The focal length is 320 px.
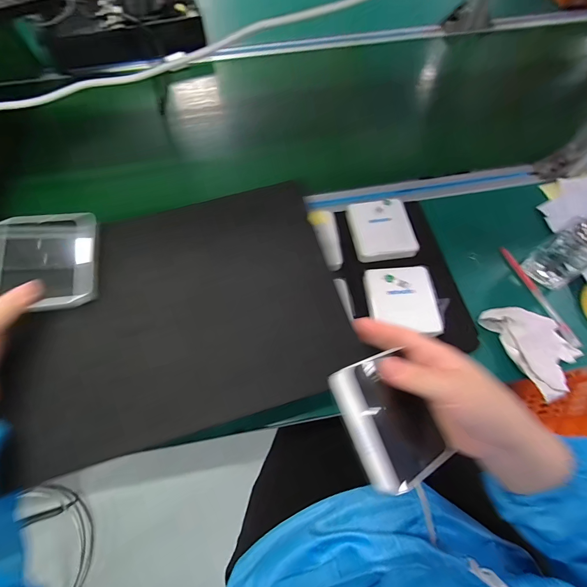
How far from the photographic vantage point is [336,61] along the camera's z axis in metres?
1.291

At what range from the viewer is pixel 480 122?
2.831 ft

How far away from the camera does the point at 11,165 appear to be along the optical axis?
0.535m

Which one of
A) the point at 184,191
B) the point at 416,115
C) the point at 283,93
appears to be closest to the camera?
the point at 184,191

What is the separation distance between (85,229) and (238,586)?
1.448ft

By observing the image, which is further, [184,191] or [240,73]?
[240,73]

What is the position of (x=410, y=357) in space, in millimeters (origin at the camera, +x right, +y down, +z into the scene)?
(104, 57, 282)

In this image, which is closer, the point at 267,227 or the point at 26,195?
the point at 267,227

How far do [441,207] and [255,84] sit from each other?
1.382 m

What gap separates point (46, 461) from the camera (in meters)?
0.293

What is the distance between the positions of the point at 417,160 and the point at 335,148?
1.647 ft

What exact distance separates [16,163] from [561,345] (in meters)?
0.873

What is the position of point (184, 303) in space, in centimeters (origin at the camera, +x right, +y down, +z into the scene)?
(-14.8, 1.3, 43.1)

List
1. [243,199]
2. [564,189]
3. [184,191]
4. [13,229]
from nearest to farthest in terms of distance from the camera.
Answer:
[13,229], [243,199], [564,189], [184,191]

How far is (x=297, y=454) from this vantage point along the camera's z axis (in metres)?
0.625

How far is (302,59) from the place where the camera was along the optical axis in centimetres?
138.4

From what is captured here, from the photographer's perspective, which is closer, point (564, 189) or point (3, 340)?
point (3, 340)

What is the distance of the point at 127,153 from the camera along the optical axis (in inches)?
24.99

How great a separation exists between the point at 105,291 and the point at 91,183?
0.375 metres

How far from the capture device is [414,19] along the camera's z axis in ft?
2.505

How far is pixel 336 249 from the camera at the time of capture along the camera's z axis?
0.450 m

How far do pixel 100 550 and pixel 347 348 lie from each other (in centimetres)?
108.9

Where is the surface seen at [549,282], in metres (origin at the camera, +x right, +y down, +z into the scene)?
(0.354, -0.016, 0.439)
